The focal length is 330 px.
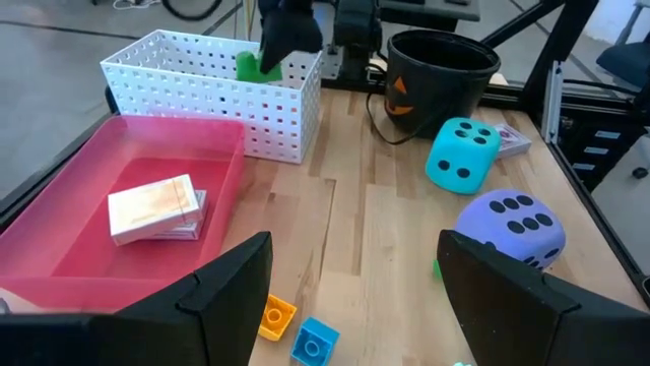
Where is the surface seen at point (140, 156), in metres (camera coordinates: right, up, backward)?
(-0.280, 0.045, -0.489)

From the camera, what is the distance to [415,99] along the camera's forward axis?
513 mm

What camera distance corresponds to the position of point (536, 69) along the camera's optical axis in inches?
24.72

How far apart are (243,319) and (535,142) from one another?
653 millimetres

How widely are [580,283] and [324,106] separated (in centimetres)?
47.5

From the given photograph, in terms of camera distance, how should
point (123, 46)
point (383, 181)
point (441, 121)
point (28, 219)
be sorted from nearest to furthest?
1. point (28, 219)
2. point (383, 181)
3. point (441, 121)
4. point (123, 46)

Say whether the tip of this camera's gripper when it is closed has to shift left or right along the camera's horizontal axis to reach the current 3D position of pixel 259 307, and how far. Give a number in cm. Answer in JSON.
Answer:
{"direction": "left", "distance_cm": 2.9}

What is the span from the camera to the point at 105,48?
114.39 inches

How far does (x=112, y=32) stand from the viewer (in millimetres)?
3177

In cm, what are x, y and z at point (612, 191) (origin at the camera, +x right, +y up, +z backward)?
(161.1, -3.1, -183.7)

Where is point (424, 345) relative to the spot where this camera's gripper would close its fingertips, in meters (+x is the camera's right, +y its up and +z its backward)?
(0.083, -0.134, -0.206)

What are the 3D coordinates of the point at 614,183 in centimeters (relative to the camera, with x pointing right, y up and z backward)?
(167.0, 1.5, -189.1)

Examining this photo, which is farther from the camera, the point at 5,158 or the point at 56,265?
the point at 5,158

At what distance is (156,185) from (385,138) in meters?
0.358

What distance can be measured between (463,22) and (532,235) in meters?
0.934

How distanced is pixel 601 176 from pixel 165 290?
0.935m

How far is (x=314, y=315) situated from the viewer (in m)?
0.331

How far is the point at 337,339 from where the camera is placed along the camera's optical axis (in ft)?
0.941

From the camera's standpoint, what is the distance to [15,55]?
106.41 inches

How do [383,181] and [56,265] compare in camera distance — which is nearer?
[56,265]

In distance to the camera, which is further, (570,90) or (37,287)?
(570,90)

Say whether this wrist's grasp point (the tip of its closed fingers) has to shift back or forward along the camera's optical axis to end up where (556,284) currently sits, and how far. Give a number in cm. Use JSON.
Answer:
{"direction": "back", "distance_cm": 4.1}

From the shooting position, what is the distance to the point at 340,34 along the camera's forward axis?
1.981 feet

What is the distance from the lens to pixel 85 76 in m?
2.522

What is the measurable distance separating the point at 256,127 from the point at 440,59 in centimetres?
36.8

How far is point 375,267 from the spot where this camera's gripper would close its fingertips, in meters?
0.280

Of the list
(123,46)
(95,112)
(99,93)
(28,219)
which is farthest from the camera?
(123,46)
